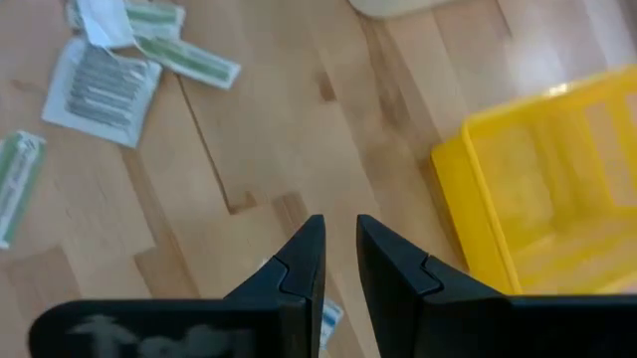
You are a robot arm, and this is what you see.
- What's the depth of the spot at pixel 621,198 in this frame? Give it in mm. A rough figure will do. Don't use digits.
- Two hundred thirty millimetres
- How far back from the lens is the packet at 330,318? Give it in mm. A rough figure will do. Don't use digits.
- One hundred ninety-eight millimetres
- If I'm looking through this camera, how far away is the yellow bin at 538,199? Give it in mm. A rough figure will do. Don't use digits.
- Two hundred thirty millimetres
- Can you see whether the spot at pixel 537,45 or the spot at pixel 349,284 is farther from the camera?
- The spot at pixel 537,45
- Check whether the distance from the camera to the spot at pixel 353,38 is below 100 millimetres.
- No
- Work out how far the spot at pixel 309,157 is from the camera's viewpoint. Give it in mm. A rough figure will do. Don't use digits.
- Two hundred two millimetres
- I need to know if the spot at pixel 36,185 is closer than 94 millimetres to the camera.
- No
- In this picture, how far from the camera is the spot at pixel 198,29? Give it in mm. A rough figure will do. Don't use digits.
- One hundred ninety-three millimetres
